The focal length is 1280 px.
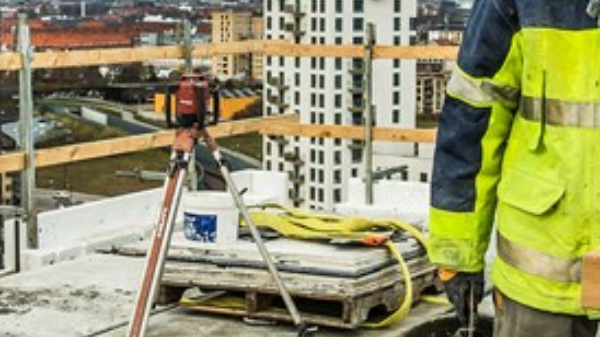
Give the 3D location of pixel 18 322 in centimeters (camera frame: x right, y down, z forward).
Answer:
(-129, 71, 586)

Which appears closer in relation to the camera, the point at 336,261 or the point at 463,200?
the point at 463,200

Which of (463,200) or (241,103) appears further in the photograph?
(241,103)

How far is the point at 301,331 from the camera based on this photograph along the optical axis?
550 centimetres

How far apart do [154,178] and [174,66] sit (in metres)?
1.38

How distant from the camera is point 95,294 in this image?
6423mm

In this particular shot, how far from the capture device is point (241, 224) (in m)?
6.55

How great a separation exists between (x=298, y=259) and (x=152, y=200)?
9.30 ft

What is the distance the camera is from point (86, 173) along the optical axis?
233ft

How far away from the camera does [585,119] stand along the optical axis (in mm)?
2908

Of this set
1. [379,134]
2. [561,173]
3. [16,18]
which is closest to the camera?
[561,173]

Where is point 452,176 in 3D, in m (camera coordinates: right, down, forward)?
(0.38, 0.02, 3.26)

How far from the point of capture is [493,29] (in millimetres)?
3118

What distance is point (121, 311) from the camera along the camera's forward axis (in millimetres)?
6083

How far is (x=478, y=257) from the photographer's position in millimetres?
3345

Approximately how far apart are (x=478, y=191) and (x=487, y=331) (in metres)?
0.64

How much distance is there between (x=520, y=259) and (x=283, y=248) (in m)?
3.15

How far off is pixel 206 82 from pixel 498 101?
2685mm

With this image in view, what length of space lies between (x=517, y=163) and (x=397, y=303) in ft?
9.92

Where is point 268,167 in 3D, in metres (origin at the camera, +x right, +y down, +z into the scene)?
(-0.27, -0.01, 10.66)

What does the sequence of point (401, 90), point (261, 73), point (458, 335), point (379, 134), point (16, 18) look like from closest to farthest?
point (458, 335) → point (16, 18) → point (379, 134) → point (261, 73) → point (401, 90)

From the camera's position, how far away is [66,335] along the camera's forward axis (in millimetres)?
5662
